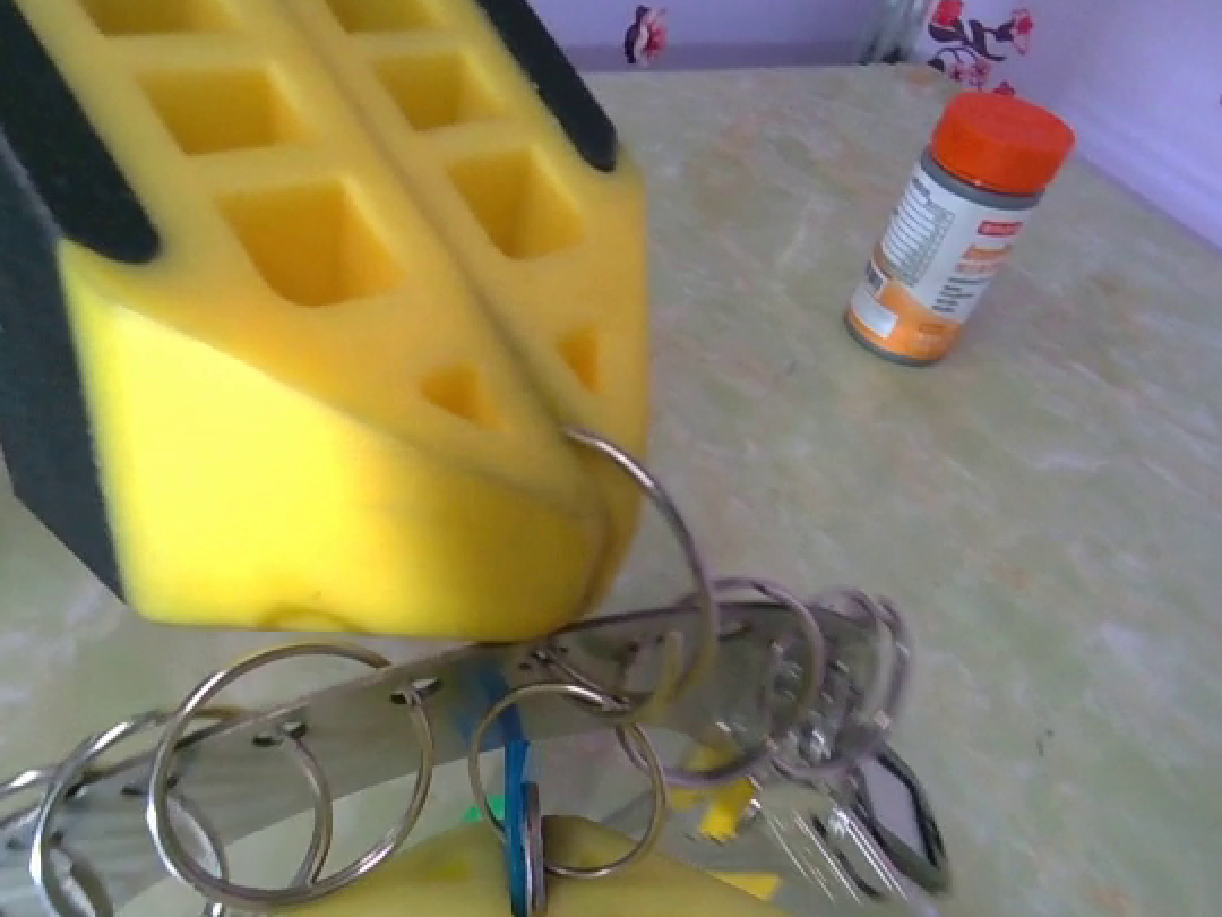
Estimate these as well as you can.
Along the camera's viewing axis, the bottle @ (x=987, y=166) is 35 centimetres out.
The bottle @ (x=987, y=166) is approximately 5 centimetres in width.
